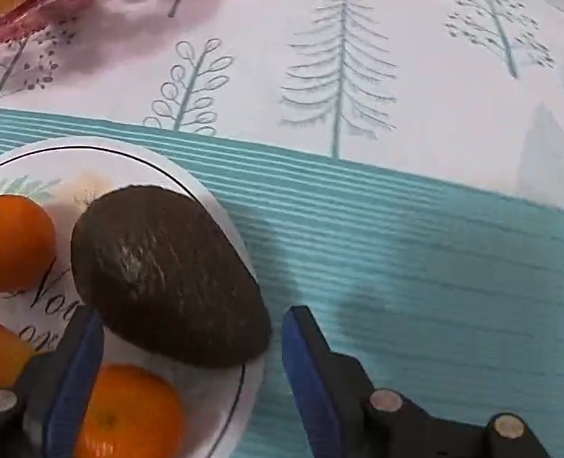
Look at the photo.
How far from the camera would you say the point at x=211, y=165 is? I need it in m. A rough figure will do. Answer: Looks like 0.21m.
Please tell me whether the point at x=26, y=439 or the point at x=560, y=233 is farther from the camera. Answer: I'd go with the point at x=560, y=233.
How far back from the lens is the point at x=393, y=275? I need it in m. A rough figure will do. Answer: 0.19m, roughly.
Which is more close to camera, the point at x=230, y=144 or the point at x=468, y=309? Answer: the point at x=468, y=309
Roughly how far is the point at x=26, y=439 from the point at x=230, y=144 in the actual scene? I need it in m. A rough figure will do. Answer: The distance is about 0.17m.
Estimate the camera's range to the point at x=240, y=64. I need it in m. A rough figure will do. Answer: Estimated at 0.23m.
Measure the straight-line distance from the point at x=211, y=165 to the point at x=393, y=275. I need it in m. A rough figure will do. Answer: Just about 0.10m.
